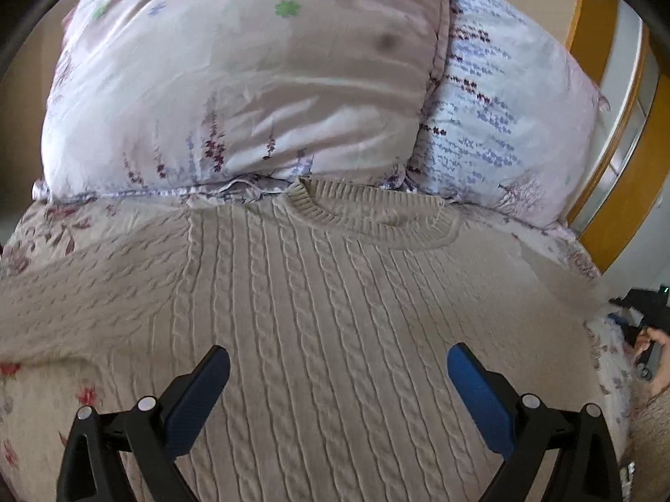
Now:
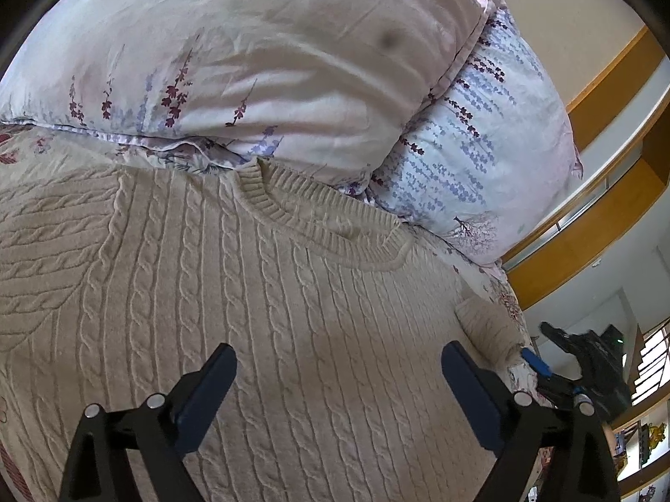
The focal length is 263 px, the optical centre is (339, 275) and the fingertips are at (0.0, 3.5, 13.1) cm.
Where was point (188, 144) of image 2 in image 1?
[238, 182]
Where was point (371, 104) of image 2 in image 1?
[380, 105]
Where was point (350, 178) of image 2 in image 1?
[386, 174]
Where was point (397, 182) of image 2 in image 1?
[432, 166]
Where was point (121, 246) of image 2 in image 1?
[200, 265]
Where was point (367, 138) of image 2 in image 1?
[388, 134]
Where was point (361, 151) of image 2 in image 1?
[385, 147]
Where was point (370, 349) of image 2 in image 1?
[428, 314]
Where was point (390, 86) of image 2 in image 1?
[390, 84]
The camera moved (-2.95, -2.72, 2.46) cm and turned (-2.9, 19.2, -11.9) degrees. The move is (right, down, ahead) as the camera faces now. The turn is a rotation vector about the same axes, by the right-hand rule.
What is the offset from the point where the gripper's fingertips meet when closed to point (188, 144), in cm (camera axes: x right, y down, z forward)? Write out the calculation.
Same point in image 1: (238, 182)
Lens distortion: too large to triangulate
Depth by eye: about 18.7 cm
Right of the camera: about -13.7 cm
Down from the camera: about -11.8 cm
From the fingertips = (right, down, depth) - fingertips = (-13.7, -11.8, 18.7) - (0.0, 3.5, 13.1) = (-13.7, -15.3, 5.6) cm
Between the fingers? no
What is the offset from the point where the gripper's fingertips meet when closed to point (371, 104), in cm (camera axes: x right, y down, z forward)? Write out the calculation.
Same point in image 1: (380, 105)
Lens distortion: too large to triangulate
Depth by eye: about 21.3 cm
Right of the camera: about 3.1 cm
Down from the camera: about -16.4 cm
From the fingertips = (right, down, depth) - fingertips = (3.1, -16.4, 21.3) - (0.0, 3.5, 13.1) = (3.1, -19.9, 8.2) cm
Between the fingers? no
